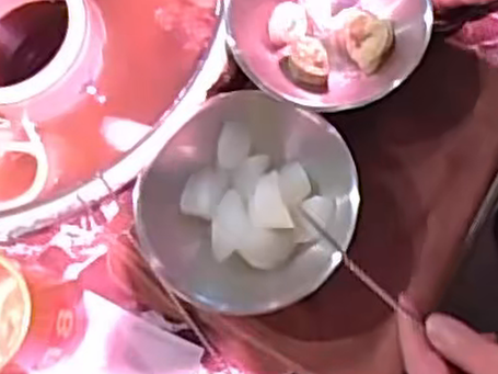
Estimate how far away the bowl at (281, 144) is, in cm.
57.0
